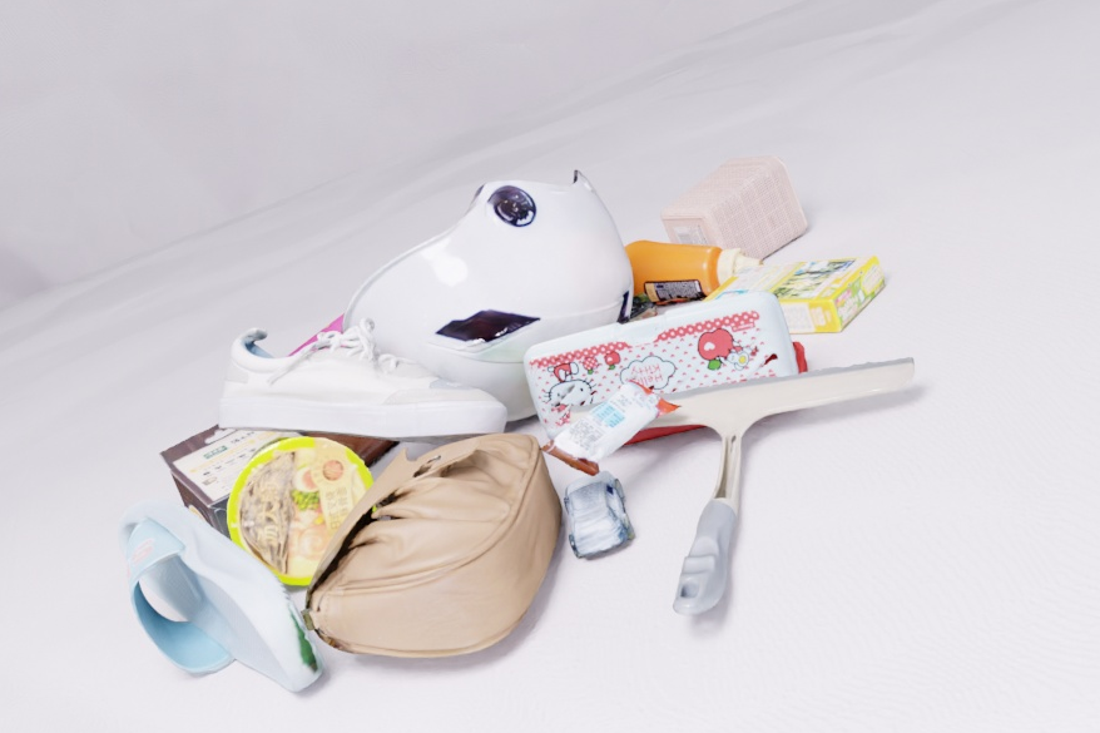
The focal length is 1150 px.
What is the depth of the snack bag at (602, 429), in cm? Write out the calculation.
Edges: (564, 463), (653, 392)
Real size parallel to the image plane ≈ 7.7 cm
Apparent size = √((653 - 564)² + (463 - 392)²) = 114 px
Depth = focal length · real size / apparent size = 1150 · 7.7 / 114 = 77.7 cm
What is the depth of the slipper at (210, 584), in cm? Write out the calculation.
Edges: (121, 532), (320, 677)
Real size parallel to the image plane ≈ 16.8 cm
Apparent size = √((320 - 121)² + (677 - 532)²) = 246 px
Depth = focal length · real size / apparent size = 1150 · 16.8 / 246 = 78.5 cm
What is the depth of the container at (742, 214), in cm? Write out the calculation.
Edges: (661, 216), (805, 216)
Real size parallel to the image plane ≈ 14.8 cm
Apparent size = 805 - 661 = 144 px
Depth = focal length · real size / apparent size = 1150 · 14.8 / 144 = 118.2 cm
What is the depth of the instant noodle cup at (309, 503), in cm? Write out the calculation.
Edges: (332, 440), (257, 559)
Real size parallel to the image plane ≈ 11.2 cm
Apparent size = √((332 - 257)² + (559 - 440)²) = 141 px
Depth = focal length · real size / apparent size = 1150 · 11.2 / 141 = 91.3 cm
